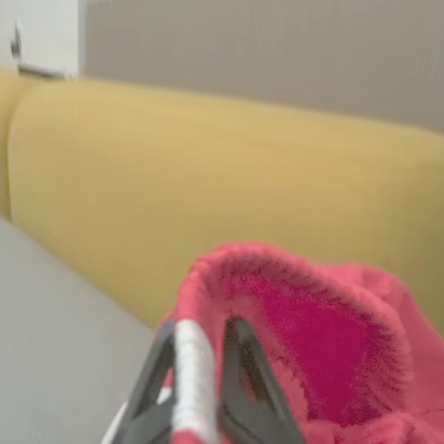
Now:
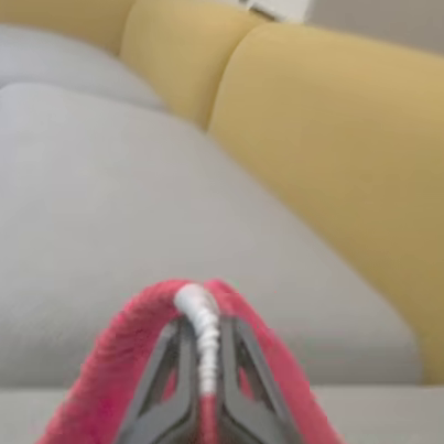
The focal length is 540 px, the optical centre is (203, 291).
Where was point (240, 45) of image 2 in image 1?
[14, 119]
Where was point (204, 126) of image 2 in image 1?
[5, 213]
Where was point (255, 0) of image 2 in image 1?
[24, 54]
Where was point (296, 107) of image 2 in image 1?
[88, 180]
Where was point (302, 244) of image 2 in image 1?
[125, 357]
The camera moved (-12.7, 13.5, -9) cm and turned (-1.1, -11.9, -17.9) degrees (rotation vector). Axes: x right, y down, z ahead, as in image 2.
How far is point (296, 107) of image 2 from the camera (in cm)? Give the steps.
In image 1: (88, 180)
Lens distortion: small
Without the rotation = (88, 180) rotated by (1.1, 11.9, 17.9) degrees = (240, 159)
Parallax in x = 240 - 296 = -56 px
Pixels from centre = 240 - 203 = 37 px
Depth = (focal length * move right - pixels from centre * move ahead) / parallax = (540 * (-12.7) - 37 * (-9)) / (-56) = (-6858 - (-333)) / (-56) = -6525 / (-56) = 116.5 cm
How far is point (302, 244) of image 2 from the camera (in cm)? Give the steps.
In image 1: (125, 357)
Lens distortion: small
Without the rotation = (125, 357) rotated by (1.1, 11.9, 17.9) degrees = (221, 336)
Parallax in y = 336 - 244 = 92 px
Pixels from centre = 336 - 291 = 45 px
Depth = (focal length * move down - pixels from centre * move ahead) / parallax = (540 * 13.5 - 45 * (-9)) / 92 = (7290 - (-405)) / 92 = 7695 / 92 = 83.6 cm
